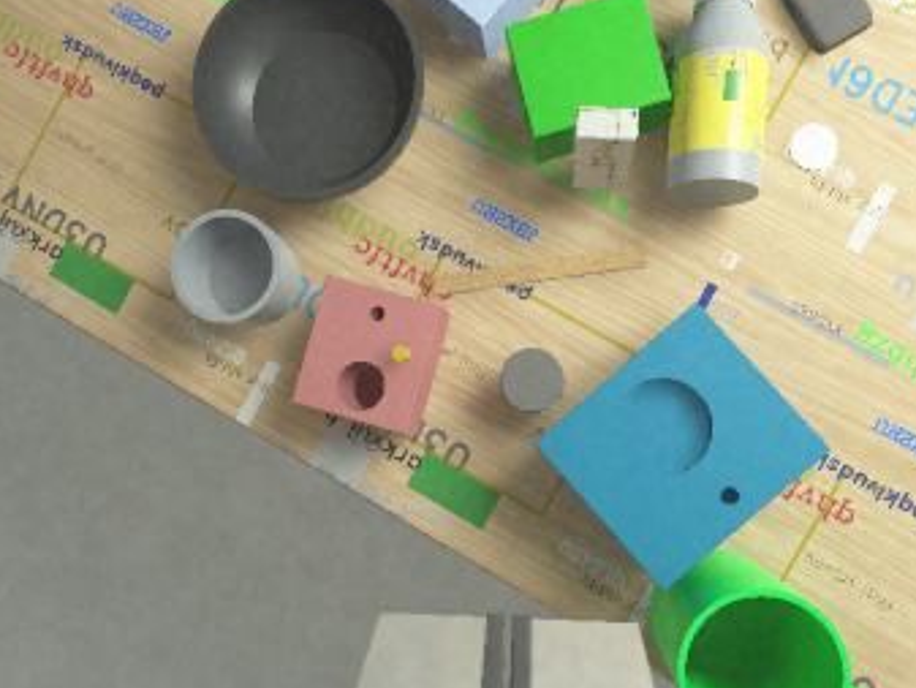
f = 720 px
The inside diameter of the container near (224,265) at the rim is 5 centimeters.
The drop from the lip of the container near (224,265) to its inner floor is 3 centimeters.
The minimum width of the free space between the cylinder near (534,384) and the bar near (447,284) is 4 centimeters.
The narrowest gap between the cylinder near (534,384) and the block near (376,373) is 4 centimeters.
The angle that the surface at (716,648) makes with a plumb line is 90 degrees.
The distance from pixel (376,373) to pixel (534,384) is 9 centimeters.
